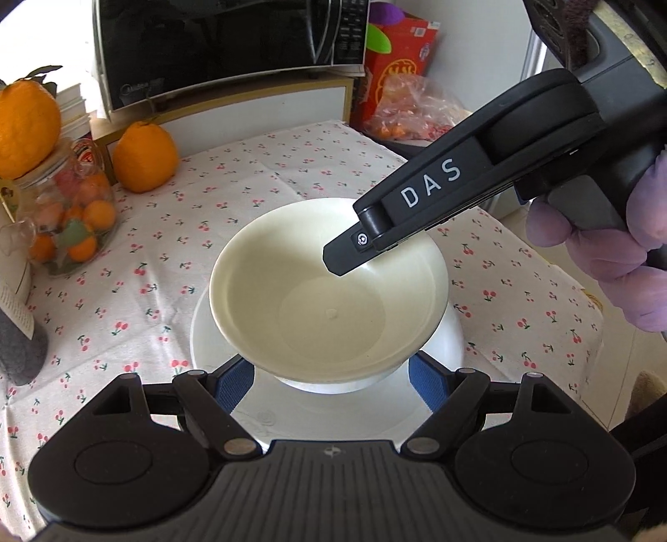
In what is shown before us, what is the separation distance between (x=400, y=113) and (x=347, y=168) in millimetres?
357

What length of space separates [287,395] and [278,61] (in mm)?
461

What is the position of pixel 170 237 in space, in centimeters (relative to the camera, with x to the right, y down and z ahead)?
(-17.0, -4.8, 29.5)

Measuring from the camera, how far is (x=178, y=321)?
226 millimetres

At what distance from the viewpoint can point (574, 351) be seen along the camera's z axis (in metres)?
0.225

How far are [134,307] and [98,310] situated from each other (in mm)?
42

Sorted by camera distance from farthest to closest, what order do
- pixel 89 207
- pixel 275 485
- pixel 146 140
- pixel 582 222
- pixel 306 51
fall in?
pixel 306 51 → pixel 146 140 → pixel 89 207 → pixel 582 222 → pixel 275 485

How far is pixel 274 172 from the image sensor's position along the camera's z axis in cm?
38.6

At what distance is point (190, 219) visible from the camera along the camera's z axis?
0.315m

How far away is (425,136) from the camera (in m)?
0.673

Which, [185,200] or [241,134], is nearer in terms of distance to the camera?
[185,200]

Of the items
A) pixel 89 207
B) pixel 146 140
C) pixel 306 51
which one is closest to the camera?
pixel 89 207

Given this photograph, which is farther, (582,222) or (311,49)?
(311,49)

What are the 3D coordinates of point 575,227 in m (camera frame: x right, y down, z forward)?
(0.096, -0.022, 0.092)

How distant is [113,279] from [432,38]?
0.864 metres

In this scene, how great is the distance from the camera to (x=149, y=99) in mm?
305

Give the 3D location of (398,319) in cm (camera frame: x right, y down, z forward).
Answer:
(3.1, 1.7, 14.1)

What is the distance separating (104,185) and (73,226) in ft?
0.226

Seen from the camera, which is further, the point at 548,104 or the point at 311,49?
the point at 311,49

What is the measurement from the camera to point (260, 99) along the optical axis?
452mm

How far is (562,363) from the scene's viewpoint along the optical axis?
218 millimetres

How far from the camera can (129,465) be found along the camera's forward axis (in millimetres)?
45

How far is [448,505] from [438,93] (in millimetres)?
815
